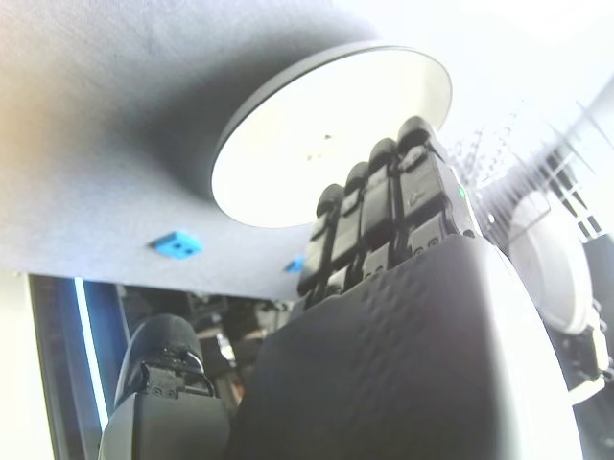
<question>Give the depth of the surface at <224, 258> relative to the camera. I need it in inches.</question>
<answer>15.4</answer>
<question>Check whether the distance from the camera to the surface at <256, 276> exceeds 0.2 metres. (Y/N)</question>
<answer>Y</answer>
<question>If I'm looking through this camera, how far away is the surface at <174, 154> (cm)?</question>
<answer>20.5</answer>
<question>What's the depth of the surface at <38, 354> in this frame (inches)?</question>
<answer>16.5</answer>
